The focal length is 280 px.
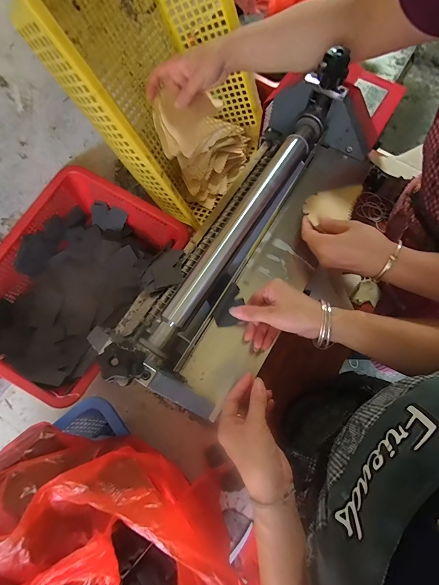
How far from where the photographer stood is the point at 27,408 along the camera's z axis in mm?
589

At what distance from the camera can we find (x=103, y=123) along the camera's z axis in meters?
0.45

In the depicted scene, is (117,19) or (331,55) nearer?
(331,55)

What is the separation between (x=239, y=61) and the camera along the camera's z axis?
0.48 meters

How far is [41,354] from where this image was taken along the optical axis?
52.0 cm

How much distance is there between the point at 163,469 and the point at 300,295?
0.923ft

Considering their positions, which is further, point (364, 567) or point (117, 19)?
point (117, 19)

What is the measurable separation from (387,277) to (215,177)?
475mm

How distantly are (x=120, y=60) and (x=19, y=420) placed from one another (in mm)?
725

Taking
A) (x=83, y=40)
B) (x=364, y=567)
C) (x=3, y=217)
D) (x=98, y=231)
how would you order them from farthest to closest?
(x=98, y=231) > (x=3, y=217) > (x=83, y=40) > (x=364, y=567)

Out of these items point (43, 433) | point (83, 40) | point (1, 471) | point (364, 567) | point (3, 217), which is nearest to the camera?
point (364, 567)

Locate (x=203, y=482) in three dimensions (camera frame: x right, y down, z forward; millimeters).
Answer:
(-22, 266, 397)

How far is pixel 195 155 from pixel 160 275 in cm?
32.8

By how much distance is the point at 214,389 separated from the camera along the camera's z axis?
405 millimetres

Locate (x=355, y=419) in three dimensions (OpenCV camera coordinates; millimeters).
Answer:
(148, 138, 310)

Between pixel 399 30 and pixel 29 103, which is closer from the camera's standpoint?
pixel 399 30

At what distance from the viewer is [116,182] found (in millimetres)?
771

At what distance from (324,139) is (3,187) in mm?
581

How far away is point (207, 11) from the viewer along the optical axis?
547 millimetres

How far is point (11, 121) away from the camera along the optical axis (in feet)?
1.50

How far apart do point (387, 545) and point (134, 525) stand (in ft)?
0.81

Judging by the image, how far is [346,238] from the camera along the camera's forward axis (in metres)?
0.38

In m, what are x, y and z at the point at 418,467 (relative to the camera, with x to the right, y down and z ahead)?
(0.134, 0.118, 0.191)
